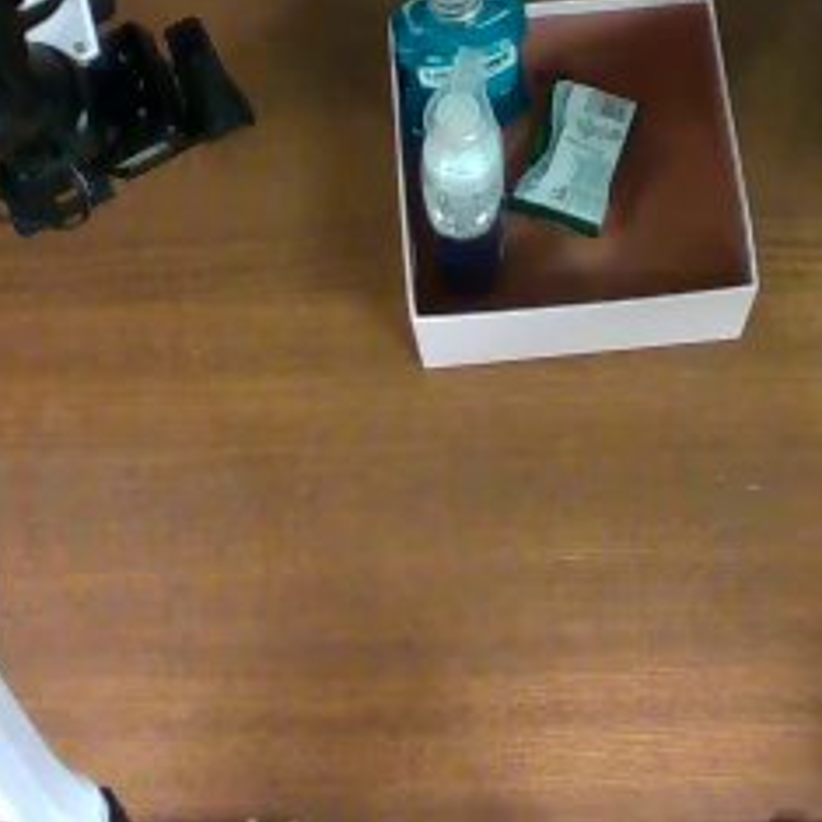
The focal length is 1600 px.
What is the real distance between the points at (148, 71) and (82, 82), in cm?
3.7
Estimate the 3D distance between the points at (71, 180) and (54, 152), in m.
0.038
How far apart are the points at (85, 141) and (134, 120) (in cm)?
2.8
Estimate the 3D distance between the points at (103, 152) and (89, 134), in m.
0.019
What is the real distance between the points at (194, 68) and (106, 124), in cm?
5.4
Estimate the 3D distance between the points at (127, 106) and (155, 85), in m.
0.019
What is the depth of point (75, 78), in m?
0.772
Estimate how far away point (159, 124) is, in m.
0.795
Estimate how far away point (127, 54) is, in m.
0.807
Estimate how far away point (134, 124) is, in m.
0.799
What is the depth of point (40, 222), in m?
0.842
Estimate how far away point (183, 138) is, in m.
0.802
